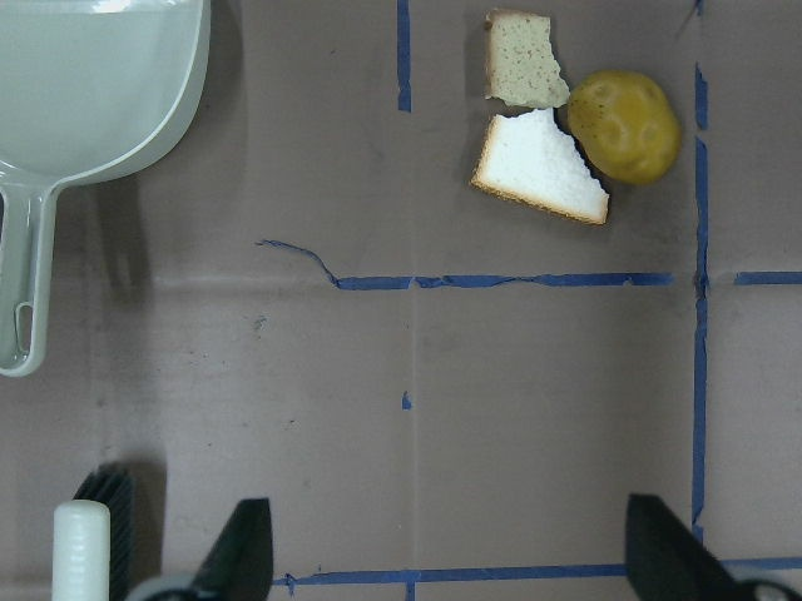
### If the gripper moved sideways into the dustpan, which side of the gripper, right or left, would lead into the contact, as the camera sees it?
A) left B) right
A) left

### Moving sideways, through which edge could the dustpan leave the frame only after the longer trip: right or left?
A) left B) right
B) right

